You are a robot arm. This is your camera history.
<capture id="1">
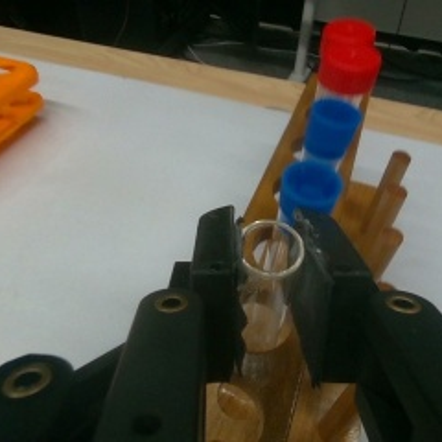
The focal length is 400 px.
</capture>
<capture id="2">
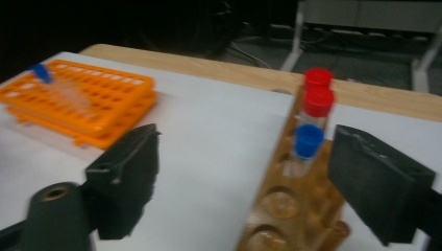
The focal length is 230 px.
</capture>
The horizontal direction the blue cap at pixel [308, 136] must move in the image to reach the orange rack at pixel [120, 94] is left.
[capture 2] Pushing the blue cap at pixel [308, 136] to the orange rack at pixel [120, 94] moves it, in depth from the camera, farther
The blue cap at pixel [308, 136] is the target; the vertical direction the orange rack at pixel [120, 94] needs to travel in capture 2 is down.
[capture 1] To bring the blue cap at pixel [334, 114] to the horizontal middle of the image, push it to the left.
